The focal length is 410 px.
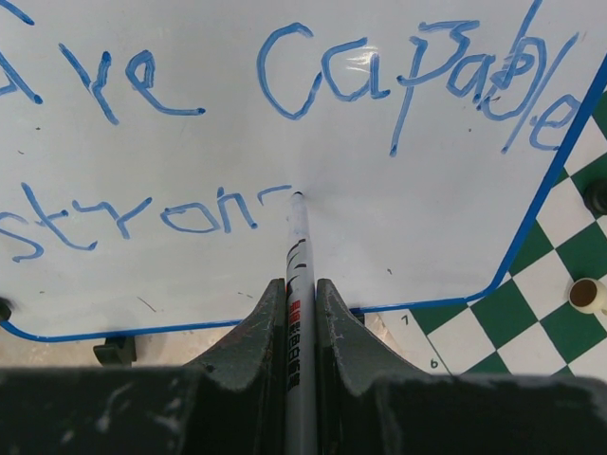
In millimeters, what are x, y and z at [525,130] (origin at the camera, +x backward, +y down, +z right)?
(-164, -40, 91)

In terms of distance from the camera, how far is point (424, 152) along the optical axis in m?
0.169

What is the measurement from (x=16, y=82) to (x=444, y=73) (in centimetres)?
14.6

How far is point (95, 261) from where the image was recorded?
0.208 metres

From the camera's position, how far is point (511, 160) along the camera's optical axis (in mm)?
175

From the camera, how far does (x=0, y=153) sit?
15.7 cm

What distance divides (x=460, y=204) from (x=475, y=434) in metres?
0.175

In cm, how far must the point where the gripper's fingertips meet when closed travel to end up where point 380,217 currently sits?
6.6

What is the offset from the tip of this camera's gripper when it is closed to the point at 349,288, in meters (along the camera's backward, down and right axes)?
(-0.091, 0.014, 0.027)

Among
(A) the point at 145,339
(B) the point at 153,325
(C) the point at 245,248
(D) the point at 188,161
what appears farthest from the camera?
(A) the point at 145,339

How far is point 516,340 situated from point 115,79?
0.288 metres

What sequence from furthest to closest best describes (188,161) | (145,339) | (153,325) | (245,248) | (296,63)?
(145,339)
(153,325)
(245,248)
(188,161)
(296,63)

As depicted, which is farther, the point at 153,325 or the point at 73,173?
the point at 153,325

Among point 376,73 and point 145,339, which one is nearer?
point 376,73

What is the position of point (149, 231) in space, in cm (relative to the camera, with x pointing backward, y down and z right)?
(-19.4, 0.2, -7.2)

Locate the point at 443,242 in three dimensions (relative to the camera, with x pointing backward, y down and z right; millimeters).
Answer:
(-214, 8, 74)

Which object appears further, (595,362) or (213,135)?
(595,362)

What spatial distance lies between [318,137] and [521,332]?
22.0 cm

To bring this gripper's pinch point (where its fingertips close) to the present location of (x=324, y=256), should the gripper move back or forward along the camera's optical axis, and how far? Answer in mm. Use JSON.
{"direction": "forward", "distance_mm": 67}

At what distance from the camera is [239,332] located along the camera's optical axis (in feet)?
0.302

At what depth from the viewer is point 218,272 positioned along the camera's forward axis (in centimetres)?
22.0

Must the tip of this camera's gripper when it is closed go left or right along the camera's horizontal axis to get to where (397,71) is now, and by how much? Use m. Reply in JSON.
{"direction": "right", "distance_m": 0.033}

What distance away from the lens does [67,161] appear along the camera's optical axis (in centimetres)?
16.2

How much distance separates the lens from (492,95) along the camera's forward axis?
15.1 centimetres

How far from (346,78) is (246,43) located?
3.6cm

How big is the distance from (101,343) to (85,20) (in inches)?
8.68

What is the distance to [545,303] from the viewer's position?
283 mm
